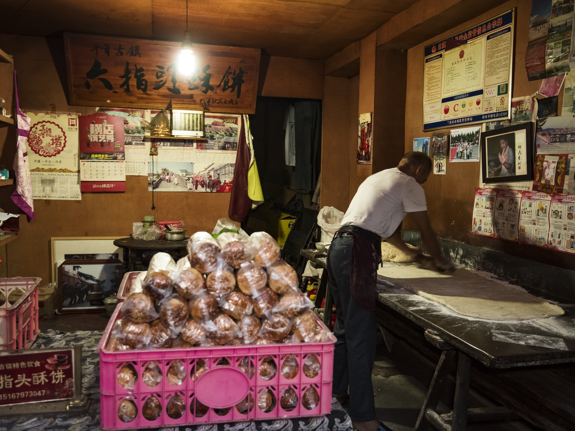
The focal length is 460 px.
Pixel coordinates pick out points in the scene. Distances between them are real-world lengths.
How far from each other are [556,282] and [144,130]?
13.7ft

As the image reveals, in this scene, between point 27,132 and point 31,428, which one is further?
point 27,132

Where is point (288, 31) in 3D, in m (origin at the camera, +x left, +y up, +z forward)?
(-0.01, 1.78, 4.41)

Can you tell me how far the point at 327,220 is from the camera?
194 inches

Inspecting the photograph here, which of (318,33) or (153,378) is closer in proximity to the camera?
(153,378)

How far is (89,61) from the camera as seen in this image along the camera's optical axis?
185 inches

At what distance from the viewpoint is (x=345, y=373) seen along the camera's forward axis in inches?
116

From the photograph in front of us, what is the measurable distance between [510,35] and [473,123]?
2.12 feet

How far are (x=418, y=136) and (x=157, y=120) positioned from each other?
273cm

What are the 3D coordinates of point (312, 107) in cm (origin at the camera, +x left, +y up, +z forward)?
(-30, 134, 566)

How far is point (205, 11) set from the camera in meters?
3.87

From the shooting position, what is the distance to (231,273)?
1.40 meters

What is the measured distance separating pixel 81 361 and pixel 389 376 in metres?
2.79

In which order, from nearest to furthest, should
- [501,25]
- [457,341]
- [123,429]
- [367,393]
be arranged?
[123,429]
[457,341]
[367,393]
[501,25]

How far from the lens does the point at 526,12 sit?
9.74 feet

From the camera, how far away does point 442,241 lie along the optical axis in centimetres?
382

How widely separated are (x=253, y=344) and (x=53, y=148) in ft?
14.5

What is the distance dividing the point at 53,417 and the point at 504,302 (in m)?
2.21

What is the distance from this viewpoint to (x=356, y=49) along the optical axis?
15.6 feet

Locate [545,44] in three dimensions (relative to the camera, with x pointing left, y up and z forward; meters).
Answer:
(-1.57, 1.04, 2.81)

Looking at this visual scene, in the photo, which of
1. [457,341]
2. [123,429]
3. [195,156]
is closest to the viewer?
[123,429]

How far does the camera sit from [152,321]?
1.33 meters
